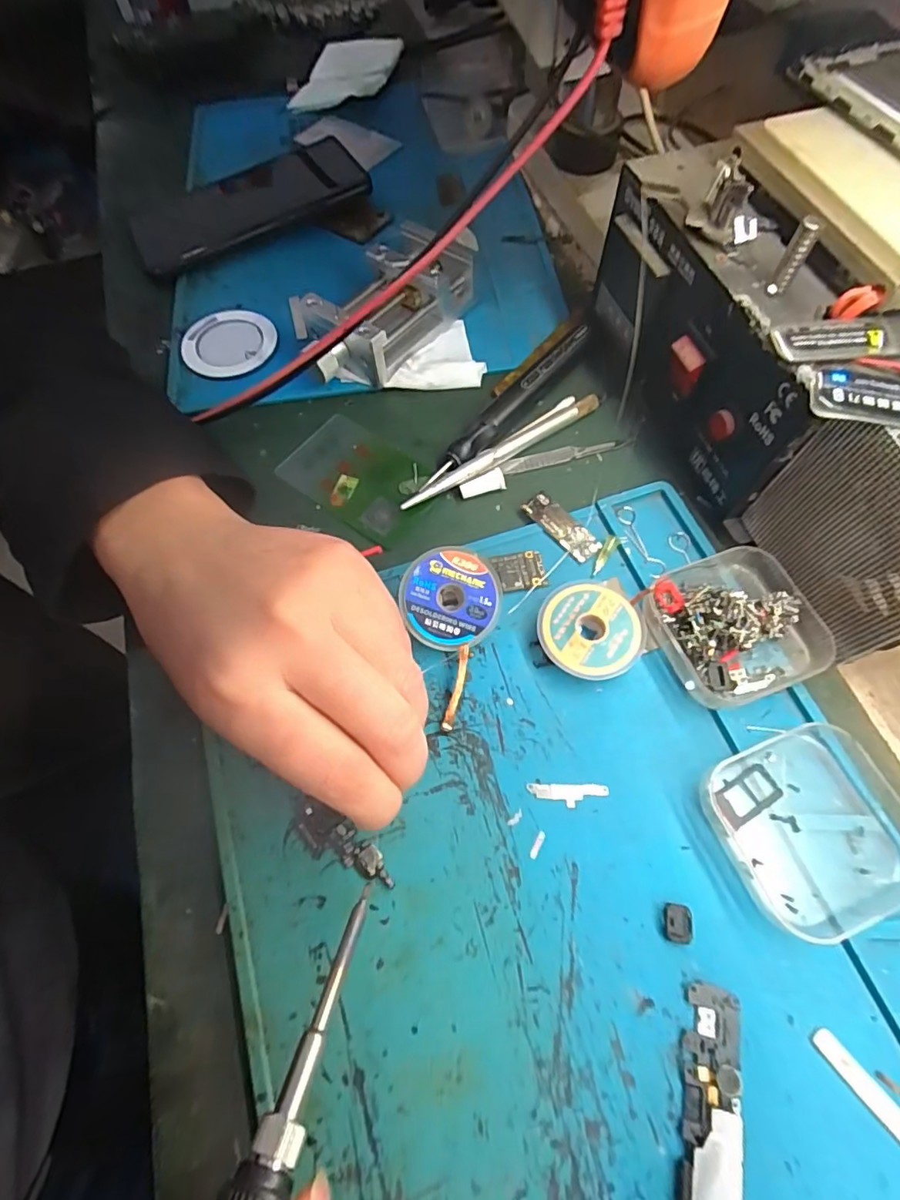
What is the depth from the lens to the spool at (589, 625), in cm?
23.6
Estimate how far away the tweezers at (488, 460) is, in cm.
28.7
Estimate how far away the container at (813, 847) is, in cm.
19.7
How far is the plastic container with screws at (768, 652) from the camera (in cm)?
23.0
